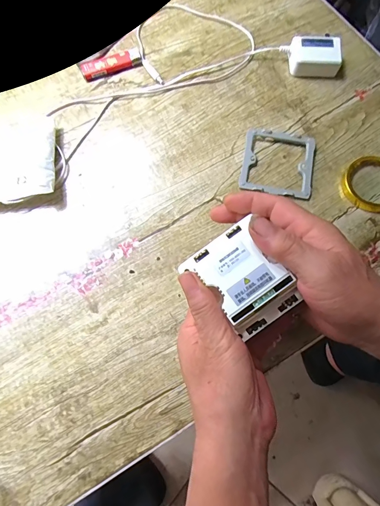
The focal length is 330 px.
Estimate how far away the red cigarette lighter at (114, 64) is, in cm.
44.7
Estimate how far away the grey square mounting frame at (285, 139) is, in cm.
39.7
